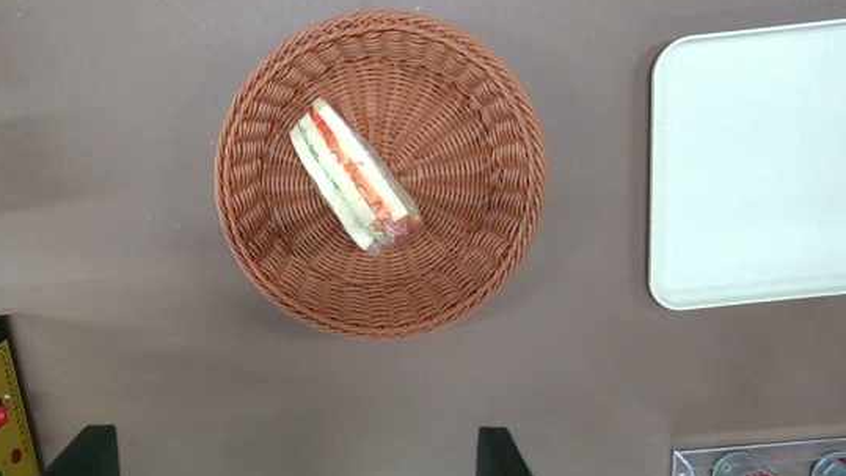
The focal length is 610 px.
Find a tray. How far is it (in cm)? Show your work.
Pixel: (746, 102)
Edges: (747, 30), (747, 302)
Apparent size = 302 - 30 = 272 px
Real size ≈ 26.5 cm
Distance from the camera = focal length * real size / apparent size = 610 * 26.5 / 272 = 59.4 cm
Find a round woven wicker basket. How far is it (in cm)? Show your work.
Pixel: (443, 110)
Edges: (215, 175), (543, 175)
Apparent size = 543 - 215 = 328 px
Real size ≈ 28.8 cm
Distance from the camera = focal length * real size / apparent size = 610 * 28.8 / 328 = 53.6 cm
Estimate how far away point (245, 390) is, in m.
0.651
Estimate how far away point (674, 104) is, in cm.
57.0
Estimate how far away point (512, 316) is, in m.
0.626
